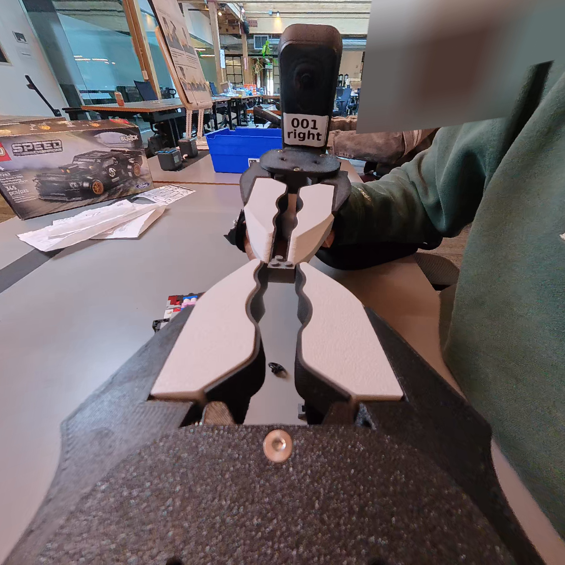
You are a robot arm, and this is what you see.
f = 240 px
> Would you say the spot at column 285, row 287 lies more than 57 cm from where the camera is? (yes/no)
no
> Measured from the camera, is the grey table at column 91, row 305 farther than the small grey studded lego plate at column 280, row 265? (yes/no)
yes
> Compute the depth of the spot at column 115, row 279 in camera coordinates. (in cm) Digits only.
32.6
> what is distance of the lego box at column 73, row 165 to the camera
(in cm) Digits only.
47.5
